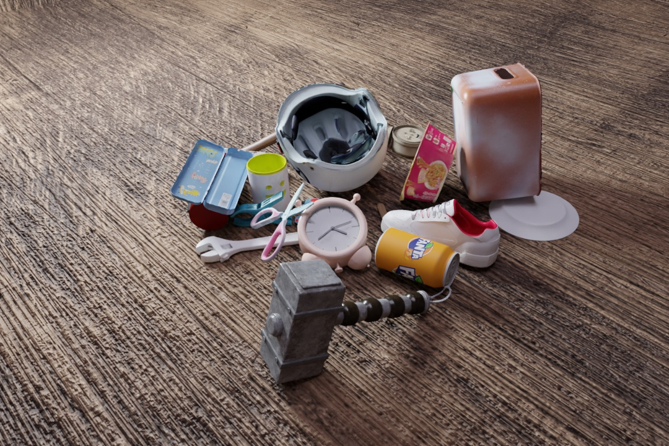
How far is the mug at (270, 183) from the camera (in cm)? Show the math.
Opposite edges: (277, 153), (277, 209)
Real size parallel to the image plane ≈ 11.9 cm
Size in the image = 209 - 153 = 56 px
Focal length ≈ 570 px
Depth = focal length × real size / size in the image = 570 × 11.9 / 56 = 121.1 cm
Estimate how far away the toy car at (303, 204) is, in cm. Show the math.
Opposite edges: (316, 197), (293, 223)
Real size parallel to the image plane ≈ 7.3 cm
Size in the image = √((316 - 293)² + (223 - 197)²) = 35 px
Depth = focal length × real size / size in the image = 570 × 7.3 / 35 = 118.9 cm
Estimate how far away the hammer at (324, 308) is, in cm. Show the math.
Opposite edges: (274, 380), (427, 292)
Real size parallel to the image plane ≈ 28.1 cm
Size in the image = √((427 - 274)² + (380 - 292)²) = 177 px
Depth = focal length × real size / size in the image = 570 × 28.1 / 177 = 90.5 cm
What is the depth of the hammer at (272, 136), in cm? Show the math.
Opposite edges: (248, 151), (346, 86)
Real size parallel to the image plane ≈ 28.6 cm
Size in the image = √((346 - 248)² + (151 - 86)²) = 118 px
Depth = focal length × real size / size in the image = 570 × 28.6 / 118 = 138.2 cm
